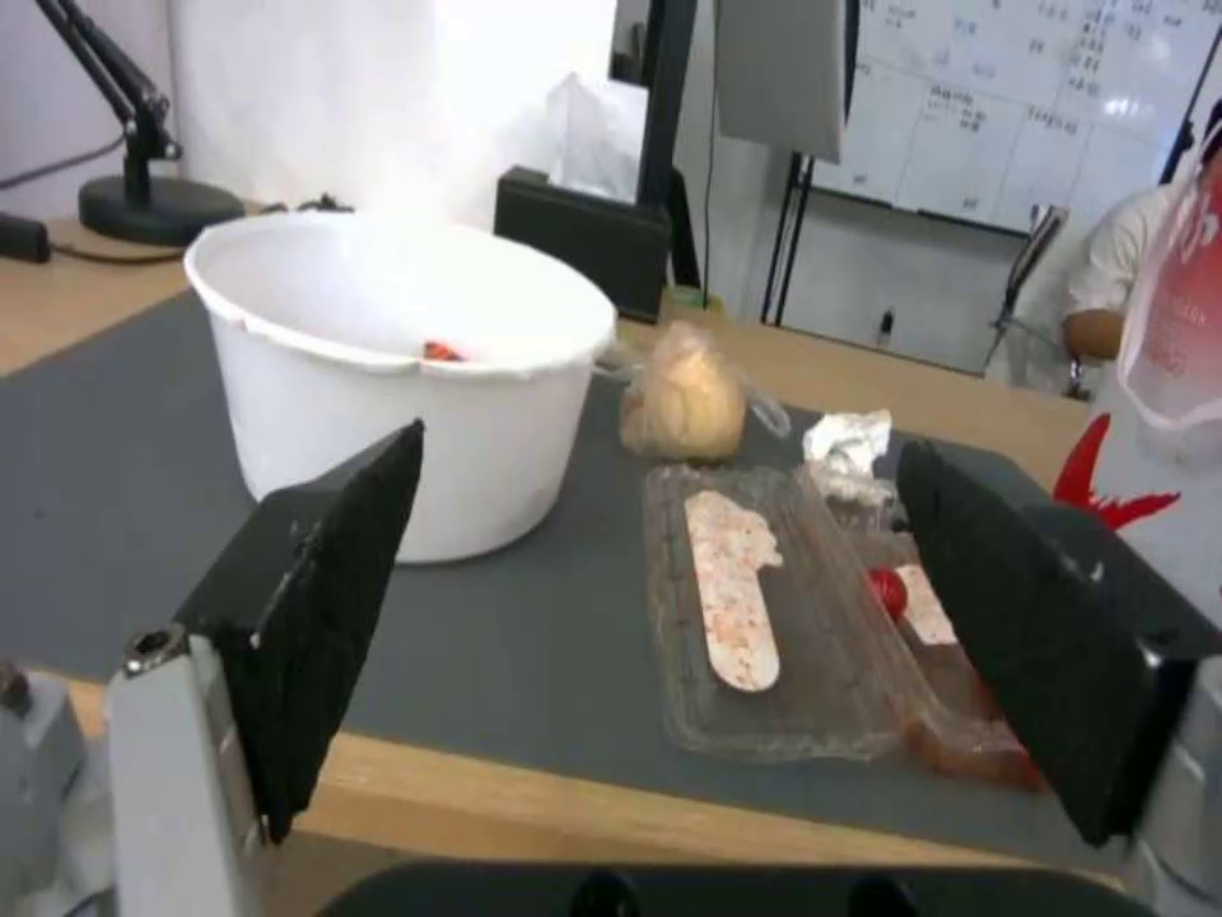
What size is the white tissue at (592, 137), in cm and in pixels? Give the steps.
Real size: about 10.5 cm
Opposite edges: (553, 132), (642, 144)
Size in pixels = sqrt((642 - 553)^2 + (144 - 132)^2) = 90 px
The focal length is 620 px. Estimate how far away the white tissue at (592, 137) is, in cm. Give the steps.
Depth = focal length * real size / size in pixels = 620 * 10.5 / 90 = 72.3 cm
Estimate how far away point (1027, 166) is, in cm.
274.1
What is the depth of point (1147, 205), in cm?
185.3
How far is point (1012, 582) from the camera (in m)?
0.090
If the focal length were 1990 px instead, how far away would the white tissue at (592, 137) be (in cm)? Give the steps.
Depth = focal length * real size / size in pixels = 1990 * 10.5 / 90 = 232.2 cm
